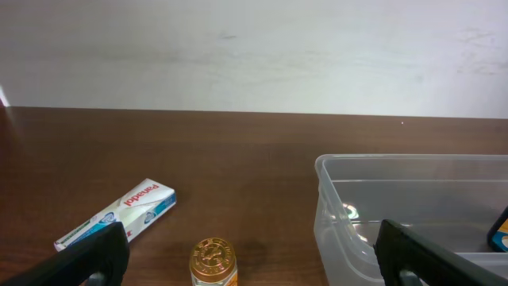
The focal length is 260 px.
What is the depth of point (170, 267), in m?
0.268
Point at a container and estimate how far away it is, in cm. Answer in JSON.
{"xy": [440, 193], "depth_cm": 31.4}
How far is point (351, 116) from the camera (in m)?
0.650
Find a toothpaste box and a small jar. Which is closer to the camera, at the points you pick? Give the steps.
Toothpaste box: pixel (136, 210), depth ≈ 29.9 cm
Small jar: pixel (214, 271), depth ≈ 21.4 cm
Comparison: 21.4 < 29.9
Closer: small jar
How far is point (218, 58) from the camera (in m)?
0.586
